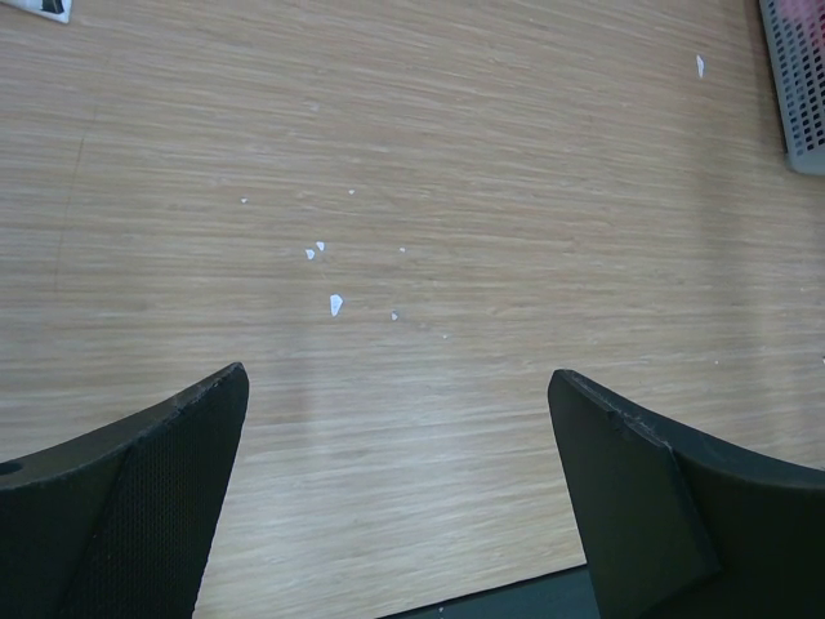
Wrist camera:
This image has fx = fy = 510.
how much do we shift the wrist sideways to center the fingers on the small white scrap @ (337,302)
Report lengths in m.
Left 0.052 meters.
